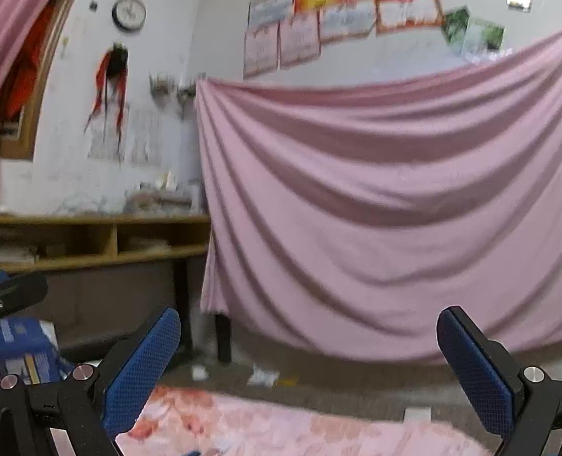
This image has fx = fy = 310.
the depth at pixel column 215, row 154? Answer in centimeters.
126.2 centimetres

Say whether pixel column 505, row 58 is located less than 40 centimetres from the camera that shot this.
no

distance camera pixel column 385, row 453
Answer in centimeters.
22.0 centimetres

How far into the scene is pixel column 430, row 196, counting from the camera? Answer in centimeters.
88.3 centimetres

Pixel column 136, row 237 — depth? Answer in centimeters.
109.8 centimetres

How far back from the lens is pixel column 277, row 48? Answer in centimeters.
123.4 centimetres

